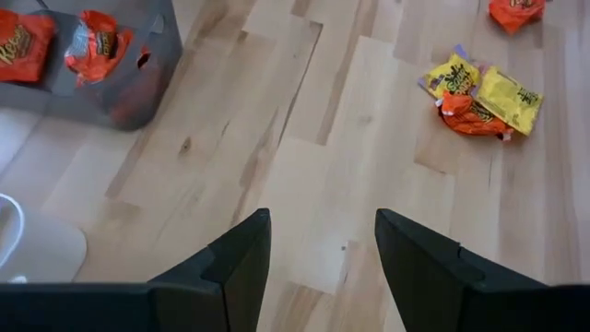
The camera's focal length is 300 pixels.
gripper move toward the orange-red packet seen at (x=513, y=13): 9.8 inches to the right, 4.3 inches up and 11.9 inches forward
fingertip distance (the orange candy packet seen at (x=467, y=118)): 10.3 inches
